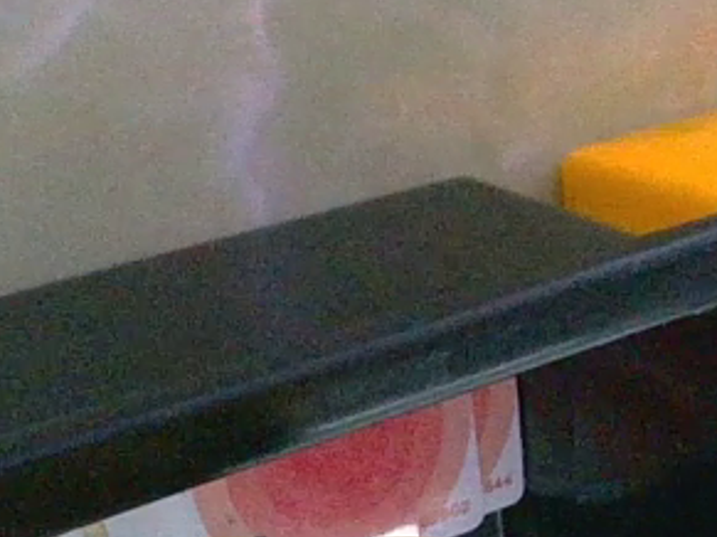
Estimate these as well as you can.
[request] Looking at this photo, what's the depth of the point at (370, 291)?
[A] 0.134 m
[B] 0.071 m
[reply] [A]
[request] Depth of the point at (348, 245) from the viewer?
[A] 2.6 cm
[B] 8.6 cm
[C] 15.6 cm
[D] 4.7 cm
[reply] [C]
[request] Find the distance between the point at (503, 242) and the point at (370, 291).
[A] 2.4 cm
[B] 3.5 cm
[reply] [A]
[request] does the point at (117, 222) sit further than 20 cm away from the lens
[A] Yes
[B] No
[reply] [B]
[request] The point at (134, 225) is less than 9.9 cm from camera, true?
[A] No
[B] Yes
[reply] [A]
